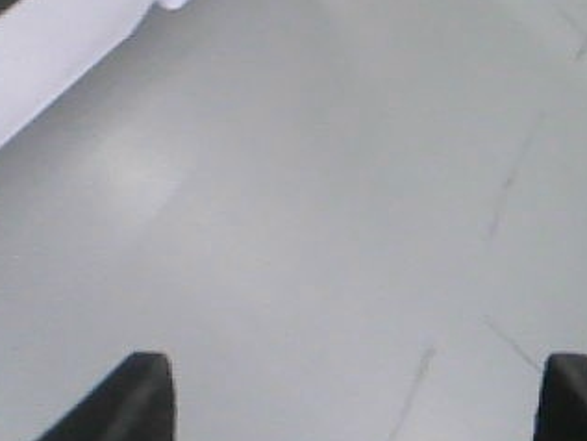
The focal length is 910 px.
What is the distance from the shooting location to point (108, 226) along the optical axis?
4.326ft

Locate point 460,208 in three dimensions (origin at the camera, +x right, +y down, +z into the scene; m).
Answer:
(0.319, -0.023, 1.732)

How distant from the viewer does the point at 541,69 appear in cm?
208.7

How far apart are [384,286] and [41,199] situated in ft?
1.899

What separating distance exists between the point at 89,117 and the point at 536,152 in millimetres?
995

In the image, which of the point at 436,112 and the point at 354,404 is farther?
the point at 436,112

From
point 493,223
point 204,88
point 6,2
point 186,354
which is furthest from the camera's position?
point 493,223

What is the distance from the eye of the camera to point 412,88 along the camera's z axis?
1.813 metres

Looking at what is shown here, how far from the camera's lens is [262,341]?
1374mm

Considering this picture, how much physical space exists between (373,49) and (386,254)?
456 mm

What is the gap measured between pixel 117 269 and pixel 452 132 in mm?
802

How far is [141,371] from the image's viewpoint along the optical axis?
0.107 m

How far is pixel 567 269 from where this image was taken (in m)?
1.825

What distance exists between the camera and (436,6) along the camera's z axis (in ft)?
6.484

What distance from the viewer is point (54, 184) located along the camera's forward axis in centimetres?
130.5

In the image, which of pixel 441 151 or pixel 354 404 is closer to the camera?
pixel 354 404

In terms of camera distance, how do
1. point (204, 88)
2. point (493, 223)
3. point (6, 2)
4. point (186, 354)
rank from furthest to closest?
point (493, 223), point (204, 88), point (186, 354), point (6, 2)

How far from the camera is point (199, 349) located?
1.315 meters

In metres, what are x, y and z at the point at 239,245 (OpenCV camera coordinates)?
(-0.083, 0.038, 1.425)

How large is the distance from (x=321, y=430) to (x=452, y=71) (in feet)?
2.871

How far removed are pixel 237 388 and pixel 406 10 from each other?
37.70 inches

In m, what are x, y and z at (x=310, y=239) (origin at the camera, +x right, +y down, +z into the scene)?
(0.027, 0.032, 1.504)

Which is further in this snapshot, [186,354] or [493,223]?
[493,223]
